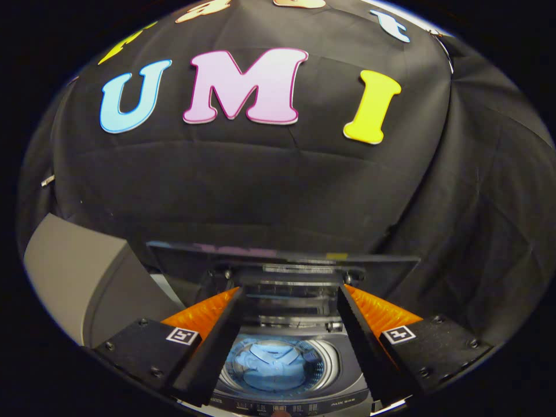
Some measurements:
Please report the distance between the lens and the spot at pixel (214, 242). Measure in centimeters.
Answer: About 81 cm
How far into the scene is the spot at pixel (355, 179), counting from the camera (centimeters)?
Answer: About 64 cm
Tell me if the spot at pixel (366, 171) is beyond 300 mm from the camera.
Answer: Yes
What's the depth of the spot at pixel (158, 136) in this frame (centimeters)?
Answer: About 51 cm
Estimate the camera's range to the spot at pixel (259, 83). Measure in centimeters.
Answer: About 44 cm
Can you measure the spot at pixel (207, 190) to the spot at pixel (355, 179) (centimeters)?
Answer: About 55 cm
